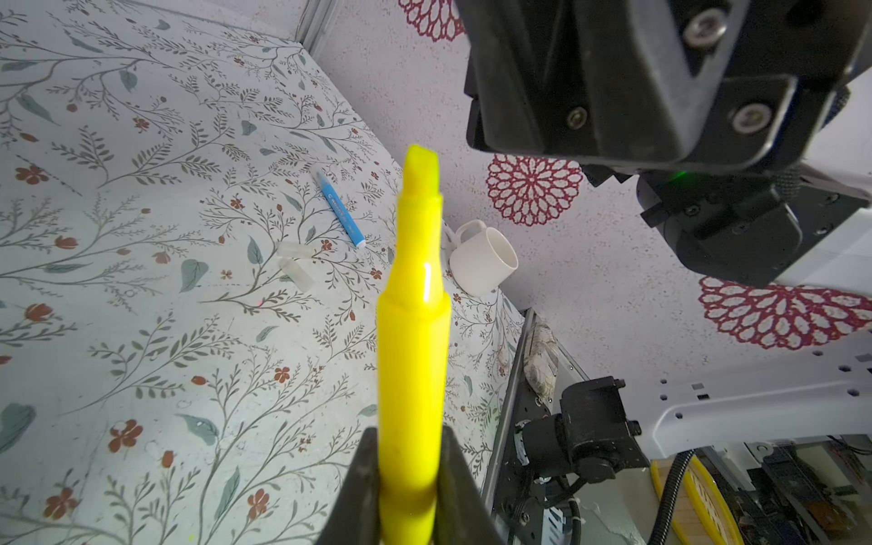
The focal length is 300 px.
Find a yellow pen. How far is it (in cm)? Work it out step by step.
Pixel: (413, 311)
Edges: (377, 345), (448, 345)
Size in pixels = 448 − 377 = 71 px
True size ≈ 1.4 cm
Depth = focal length × true size / size in pixels = 300 × 1.4 / 71 = 5.9 cm
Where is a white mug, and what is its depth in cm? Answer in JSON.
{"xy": [483, 260], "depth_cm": 49.6}
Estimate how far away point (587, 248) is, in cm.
58.5
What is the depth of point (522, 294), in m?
0.675
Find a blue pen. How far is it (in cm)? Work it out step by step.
Pixel: (355, 235)
Edges: (315, 170), (362, 247)
Size in pixels = √((362 − 315)² + (247 − 170)²) = 90 px
True size ≈ 12.1 cm
Depth = focal length × true size / size in pixels = 300 × 12.1 / 90 = 40.3 cm
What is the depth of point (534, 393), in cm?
48.7
